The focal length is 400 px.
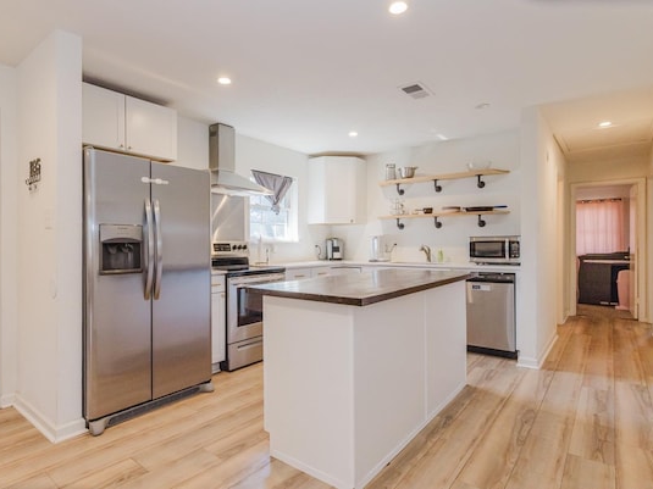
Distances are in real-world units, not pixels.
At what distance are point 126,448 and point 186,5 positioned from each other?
97.3 inches

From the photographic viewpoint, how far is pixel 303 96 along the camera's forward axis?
11.2ft

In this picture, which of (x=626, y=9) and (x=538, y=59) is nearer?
(x=626, y=9)

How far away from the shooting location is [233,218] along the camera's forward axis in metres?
4.11

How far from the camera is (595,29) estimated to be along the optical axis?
240cm

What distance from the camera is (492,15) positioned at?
2216 millimetres

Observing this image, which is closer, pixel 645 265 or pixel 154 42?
pixel 154 42

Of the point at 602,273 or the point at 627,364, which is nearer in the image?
the point at 627,364

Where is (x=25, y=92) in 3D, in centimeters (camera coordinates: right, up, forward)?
(-212, 108, 275)

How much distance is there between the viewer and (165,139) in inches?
132

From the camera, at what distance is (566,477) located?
197 cm

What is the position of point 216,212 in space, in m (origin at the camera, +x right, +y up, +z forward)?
(-1.11, 0.32, 3.97)

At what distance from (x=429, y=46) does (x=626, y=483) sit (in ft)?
8.58

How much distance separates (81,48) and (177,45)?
0.58 m

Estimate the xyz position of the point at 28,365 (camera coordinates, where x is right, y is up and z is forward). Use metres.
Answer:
(-2.05, -0.83, 2.69)

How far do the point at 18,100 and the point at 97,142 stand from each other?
610 millimetres

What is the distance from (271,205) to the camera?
5057 millimetres

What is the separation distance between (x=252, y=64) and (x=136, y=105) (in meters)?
1.08

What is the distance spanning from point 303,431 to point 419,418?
81 cm

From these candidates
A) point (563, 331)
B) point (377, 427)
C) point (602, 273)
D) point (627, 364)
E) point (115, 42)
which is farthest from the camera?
point (602, 273)

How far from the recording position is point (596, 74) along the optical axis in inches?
120

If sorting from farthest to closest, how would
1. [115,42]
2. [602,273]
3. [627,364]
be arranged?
1. [602,273]
2. [627,364]
3. [115,42]

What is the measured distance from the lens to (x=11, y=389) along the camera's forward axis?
283 cm
